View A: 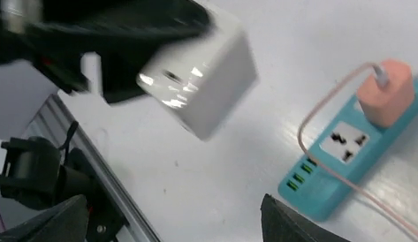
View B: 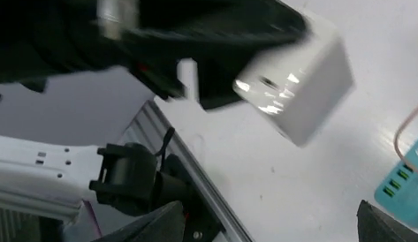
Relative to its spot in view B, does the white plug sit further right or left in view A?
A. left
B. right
A
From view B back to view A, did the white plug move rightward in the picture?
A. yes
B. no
B
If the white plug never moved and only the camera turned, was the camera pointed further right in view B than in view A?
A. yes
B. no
B
